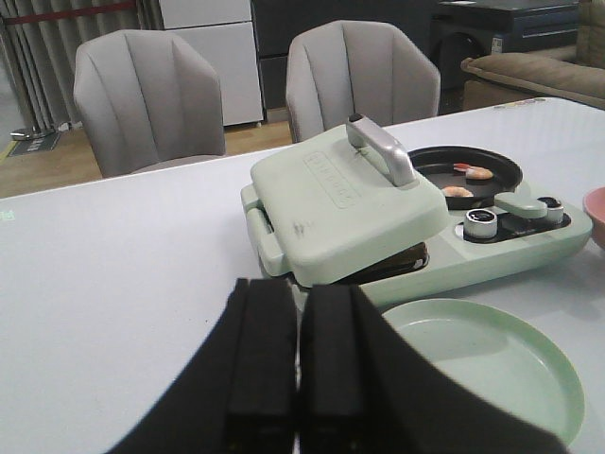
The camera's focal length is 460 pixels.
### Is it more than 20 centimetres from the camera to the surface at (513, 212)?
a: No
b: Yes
b: Yes

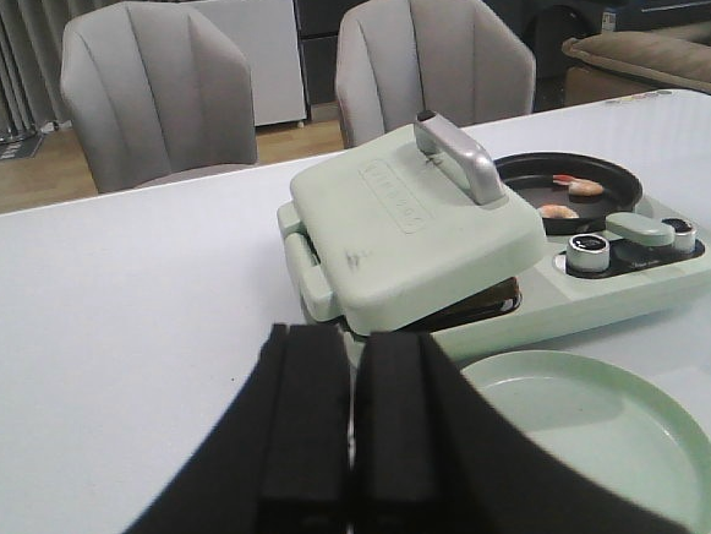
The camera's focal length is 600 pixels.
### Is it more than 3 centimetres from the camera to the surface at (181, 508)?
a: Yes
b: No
a: Yes

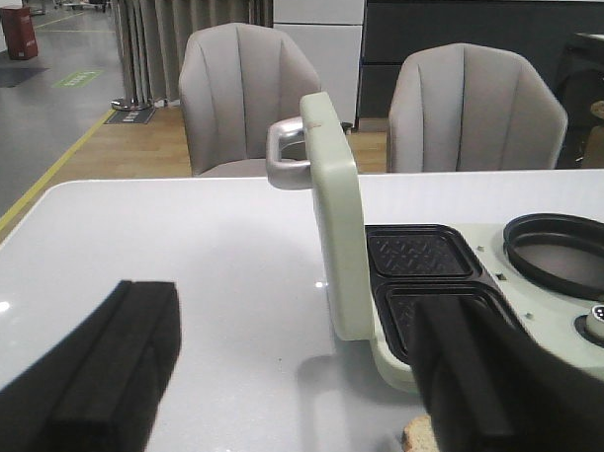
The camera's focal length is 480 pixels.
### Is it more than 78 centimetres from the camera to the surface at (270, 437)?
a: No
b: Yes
a: No

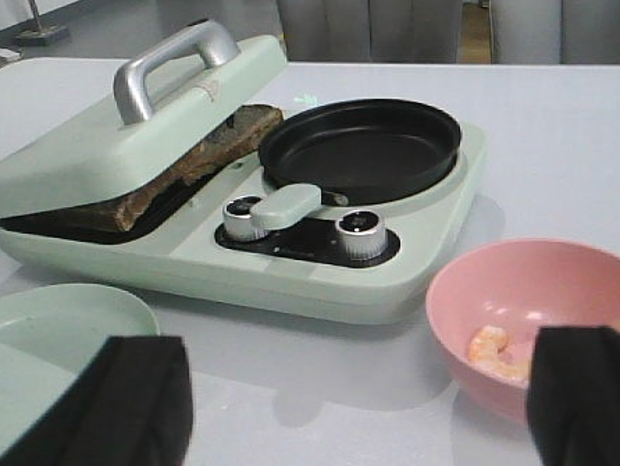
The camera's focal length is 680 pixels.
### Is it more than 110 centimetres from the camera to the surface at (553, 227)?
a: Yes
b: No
b: No

